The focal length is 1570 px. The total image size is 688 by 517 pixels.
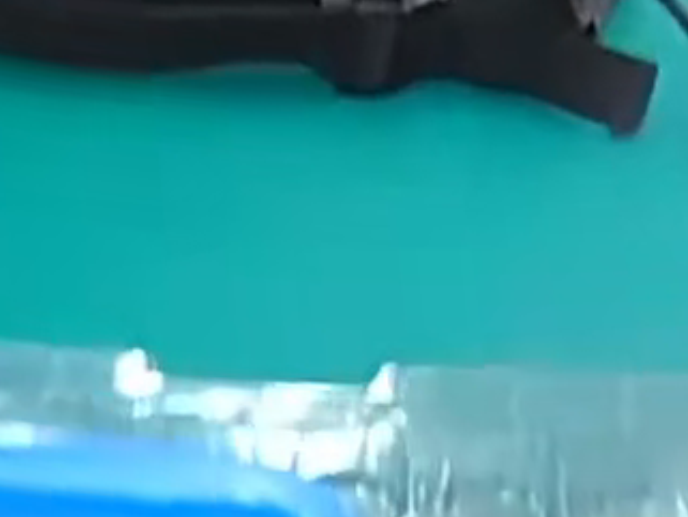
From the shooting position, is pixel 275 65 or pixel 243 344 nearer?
pixel 275 65

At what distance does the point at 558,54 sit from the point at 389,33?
2.04 inches

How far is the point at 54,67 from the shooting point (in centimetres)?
48.1

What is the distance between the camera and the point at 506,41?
0.47 meters

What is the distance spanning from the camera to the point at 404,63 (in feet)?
1.55

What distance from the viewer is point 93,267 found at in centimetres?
54.0

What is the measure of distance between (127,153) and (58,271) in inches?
2.42

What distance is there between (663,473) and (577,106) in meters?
0.16

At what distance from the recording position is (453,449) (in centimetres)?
34.3

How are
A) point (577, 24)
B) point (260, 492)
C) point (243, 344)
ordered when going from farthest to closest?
point (243, 344) > point (577, 24) > point (260, 492)

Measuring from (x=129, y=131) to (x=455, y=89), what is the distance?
4.13 inches

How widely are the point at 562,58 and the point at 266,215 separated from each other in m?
0.11

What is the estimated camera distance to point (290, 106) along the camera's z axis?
48.5 centimetres

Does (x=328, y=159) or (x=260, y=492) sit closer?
(x=260, y=492)

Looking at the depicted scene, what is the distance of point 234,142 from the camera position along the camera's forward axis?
49.7cm

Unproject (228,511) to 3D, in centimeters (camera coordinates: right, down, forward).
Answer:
(-2.1, 4.6, 28.9)

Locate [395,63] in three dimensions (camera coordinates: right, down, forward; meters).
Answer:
(0.016, -0.059, 0.471)

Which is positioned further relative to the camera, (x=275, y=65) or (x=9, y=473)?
(x=275, y=65)

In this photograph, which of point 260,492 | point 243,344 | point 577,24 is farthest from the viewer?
point 243,344

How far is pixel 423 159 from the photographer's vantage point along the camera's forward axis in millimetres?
495

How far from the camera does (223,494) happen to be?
0.29 meters

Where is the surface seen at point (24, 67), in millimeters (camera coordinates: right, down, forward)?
(-99, -59, 484)

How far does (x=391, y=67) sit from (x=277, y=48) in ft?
0.11
